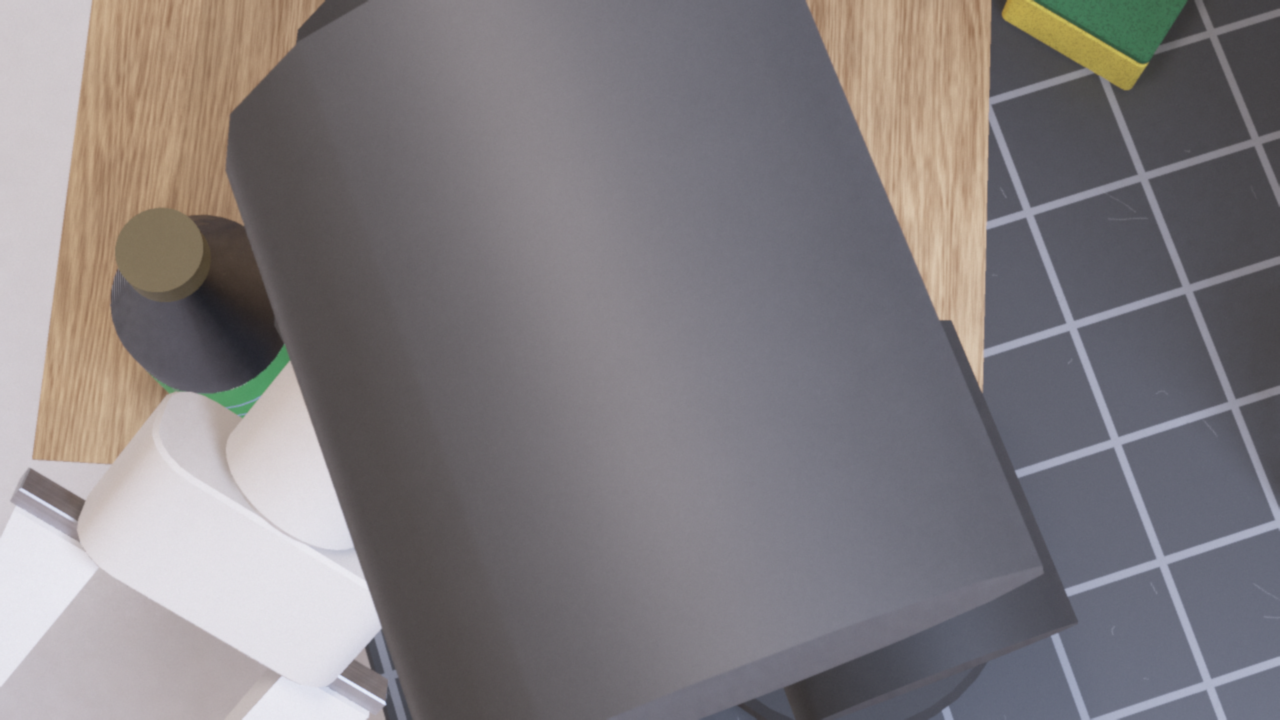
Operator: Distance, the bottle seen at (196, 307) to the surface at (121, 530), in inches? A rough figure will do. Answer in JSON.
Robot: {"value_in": 6}
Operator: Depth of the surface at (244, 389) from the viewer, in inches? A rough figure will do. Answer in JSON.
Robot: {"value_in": 31}
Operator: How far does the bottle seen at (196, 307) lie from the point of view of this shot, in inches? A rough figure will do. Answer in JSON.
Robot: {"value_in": 28}
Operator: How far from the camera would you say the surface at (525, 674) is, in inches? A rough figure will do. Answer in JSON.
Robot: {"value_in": 12}
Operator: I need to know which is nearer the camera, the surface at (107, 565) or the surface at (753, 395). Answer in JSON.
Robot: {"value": "surface at (753, 395)"}
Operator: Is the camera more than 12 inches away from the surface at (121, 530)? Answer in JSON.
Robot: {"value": true}
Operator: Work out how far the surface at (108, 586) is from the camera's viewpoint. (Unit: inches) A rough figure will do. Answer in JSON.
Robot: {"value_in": 65}
